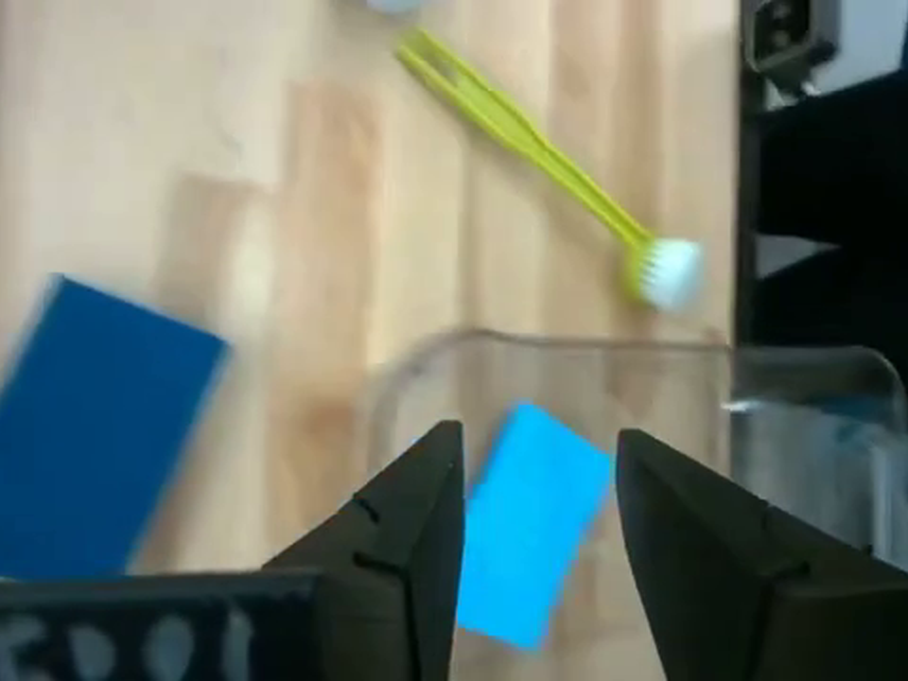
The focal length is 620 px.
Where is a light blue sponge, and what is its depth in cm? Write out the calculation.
Pixel: (528, 526)
Endpoints: (479, 633), (568, 428)
Size in pixels = sqrt((568 - 479)**2 + (633 - 428)**2) = 223 px
True size ~ 10.5 cm
Distance from the camera = focal length * true size / size in pixels = 620 * 10.5 / 223 = 29.2 cm
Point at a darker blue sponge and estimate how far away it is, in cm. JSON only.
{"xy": [72, 439], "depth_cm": 22.3}
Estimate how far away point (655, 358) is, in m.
0.36
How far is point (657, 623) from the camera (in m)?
0.09
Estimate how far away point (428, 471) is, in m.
0.08
